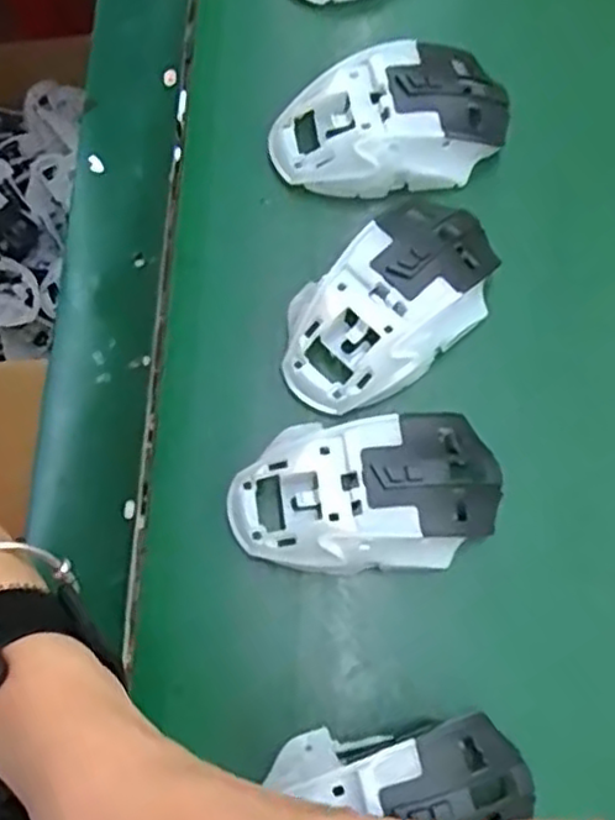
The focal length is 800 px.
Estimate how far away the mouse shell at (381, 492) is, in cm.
34.6
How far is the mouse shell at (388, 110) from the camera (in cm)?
39.5
